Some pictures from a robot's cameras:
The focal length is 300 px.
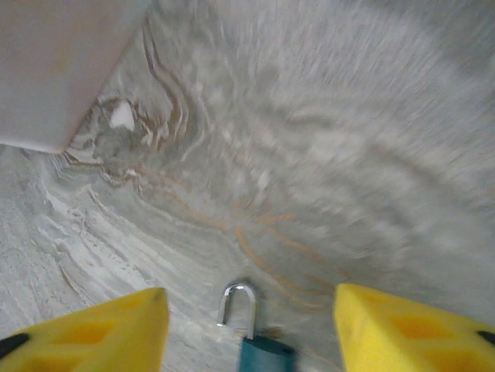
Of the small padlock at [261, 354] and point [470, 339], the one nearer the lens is point [470, 339].
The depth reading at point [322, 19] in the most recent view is 139 mm.
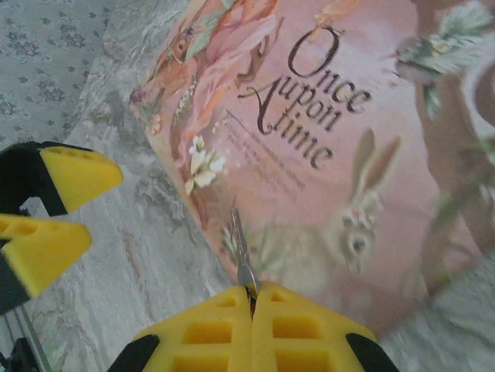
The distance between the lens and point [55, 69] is 563 mm.
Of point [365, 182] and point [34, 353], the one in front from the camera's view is point [365, 182].
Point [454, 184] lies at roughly 98 mm from the camera.
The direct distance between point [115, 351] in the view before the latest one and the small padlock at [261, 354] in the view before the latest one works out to 86 mm.
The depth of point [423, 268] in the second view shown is 98 mm.
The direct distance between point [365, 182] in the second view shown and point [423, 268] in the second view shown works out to 35 mm.
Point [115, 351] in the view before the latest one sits 61 mm from the camera.
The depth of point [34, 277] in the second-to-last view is 210 mm.
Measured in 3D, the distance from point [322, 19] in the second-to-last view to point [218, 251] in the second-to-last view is 121 mm.
